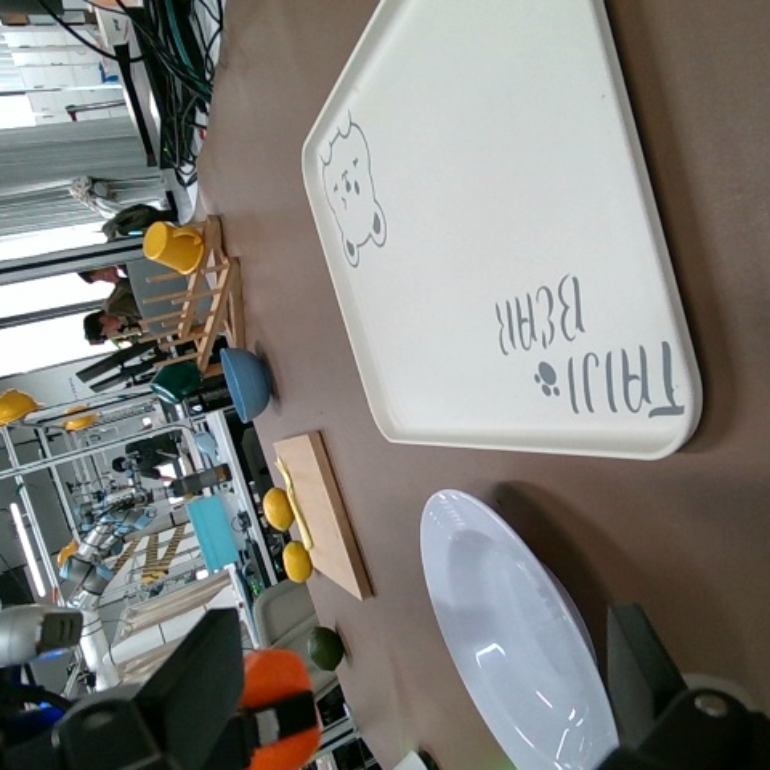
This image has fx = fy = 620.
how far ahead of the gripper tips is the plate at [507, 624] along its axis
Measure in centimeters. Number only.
27.0

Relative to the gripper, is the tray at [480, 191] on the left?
no

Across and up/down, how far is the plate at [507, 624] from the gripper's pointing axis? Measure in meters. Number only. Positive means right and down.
[0.042, 0.145]

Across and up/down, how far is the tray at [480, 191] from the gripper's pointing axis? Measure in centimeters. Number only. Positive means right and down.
[1.9, -14.4]

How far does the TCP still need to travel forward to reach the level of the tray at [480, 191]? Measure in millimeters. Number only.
187

